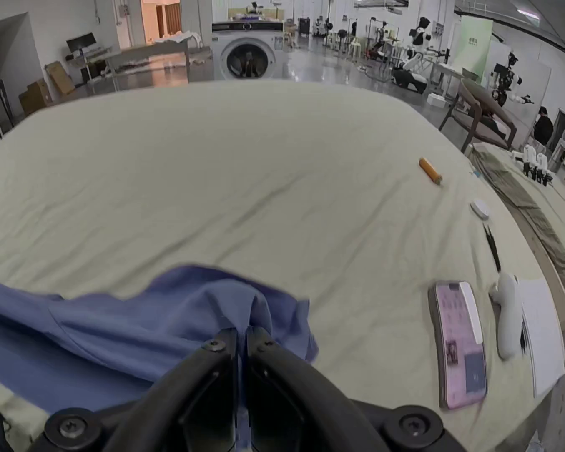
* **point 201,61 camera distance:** 410.5 centimeters
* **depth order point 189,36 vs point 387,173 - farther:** point 189,36
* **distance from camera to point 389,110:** 76.8 centimeters
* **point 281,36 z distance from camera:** 154.6 centimeters
